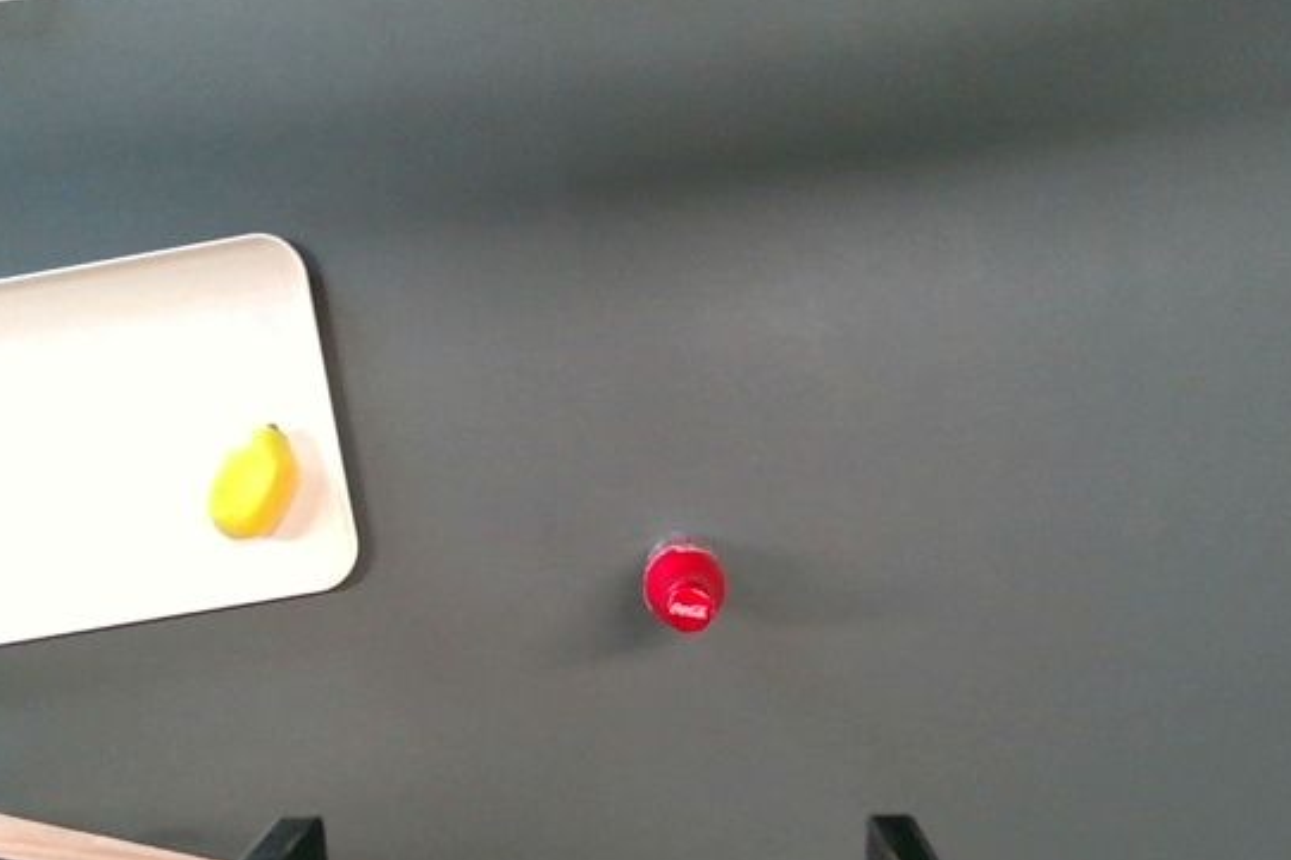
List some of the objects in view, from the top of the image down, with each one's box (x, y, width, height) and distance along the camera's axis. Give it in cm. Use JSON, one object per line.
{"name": "yellow toy pear", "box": [210, 424, 90, 117], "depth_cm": 65.5}
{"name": "red bottle", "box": [643, 534, 83, 100], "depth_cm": 54.1}

